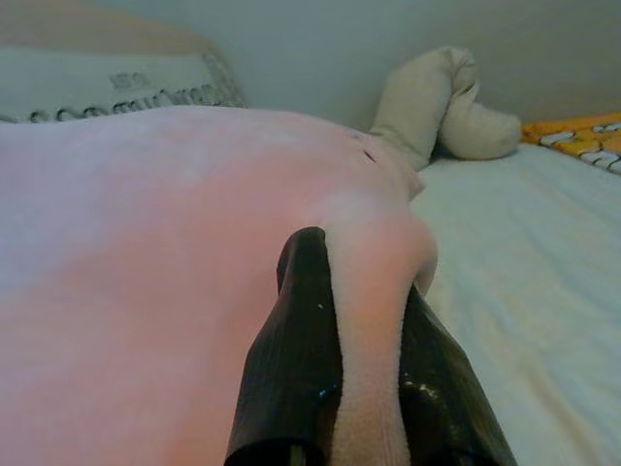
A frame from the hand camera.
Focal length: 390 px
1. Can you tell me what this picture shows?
A black two-fingered gripper is at a large, soft pink plush-like object on a white cloth surface, with a beige stuffed item and some orange patterned fabric behind it.
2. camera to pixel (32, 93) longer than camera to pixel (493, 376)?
yes
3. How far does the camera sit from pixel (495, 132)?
Estimated at 1.017 m.
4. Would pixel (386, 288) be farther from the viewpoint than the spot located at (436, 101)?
no
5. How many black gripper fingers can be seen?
There are two black gripper fingers in view.
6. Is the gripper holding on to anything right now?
Yes, it has a fold or limb of the soft pink plush-like object between its fingers.
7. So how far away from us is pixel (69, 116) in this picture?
Pixel (69, 116) sits about 0.509 m away.
